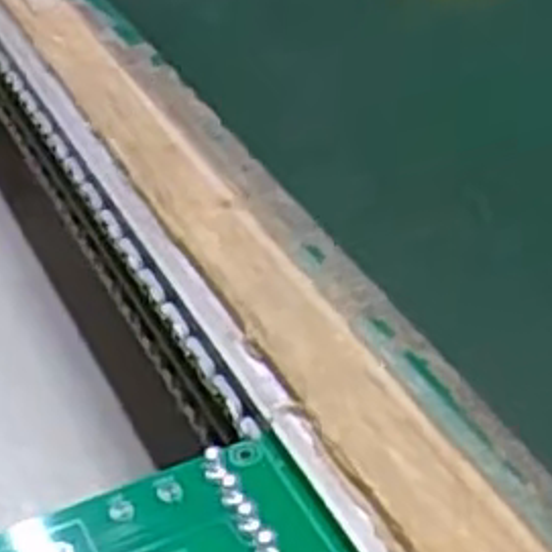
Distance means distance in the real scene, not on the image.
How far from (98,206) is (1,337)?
0.485ft

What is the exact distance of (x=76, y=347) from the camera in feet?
1.78

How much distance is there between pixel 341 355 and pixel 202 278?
5.7cm

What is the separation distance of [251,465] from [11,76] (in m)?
0.25

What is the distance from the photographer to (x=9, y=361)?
533mm

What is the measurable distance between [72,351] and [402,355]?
0.24m

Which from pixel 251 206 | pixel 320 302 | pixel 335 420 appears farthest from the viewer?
pixel 251 206

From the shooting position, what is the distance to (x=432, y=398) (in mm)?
311

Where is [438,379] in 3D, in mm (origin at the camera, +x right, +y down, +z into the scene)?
(41, 26, 317)

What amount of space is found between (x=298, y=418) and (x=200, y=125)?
148 mm

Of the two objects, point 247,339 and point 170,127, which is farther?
point 170,127

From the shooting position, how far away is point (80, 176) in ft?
1.42

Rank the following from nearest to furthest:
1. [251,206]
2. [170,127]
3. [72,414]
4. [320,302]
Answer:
[320,302], [251,206], [170,127], [72,414]

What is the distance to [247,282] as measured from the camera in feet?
1.16

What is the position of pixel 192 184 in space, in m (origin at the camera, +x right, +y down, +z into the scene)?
(-0.027, -0.029, 0.397)

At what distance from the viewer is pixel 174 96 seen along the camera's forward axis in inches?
17.55

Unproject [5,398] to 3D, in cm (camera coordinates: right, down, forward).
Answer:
(-11.4, 5.1, 52.0)

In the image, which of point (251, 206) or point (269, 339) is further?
point (251, 206)

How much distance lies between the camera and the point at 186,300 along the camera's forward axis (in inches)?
14.34

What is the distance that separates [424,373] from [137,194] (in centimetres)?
13.1

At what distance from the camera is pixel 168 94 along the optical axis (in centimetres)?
44.9

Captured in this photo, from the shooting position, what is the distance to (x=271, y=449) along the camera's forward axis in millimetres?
316

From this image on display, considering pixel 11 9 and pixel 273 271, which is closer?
pixel 273 271
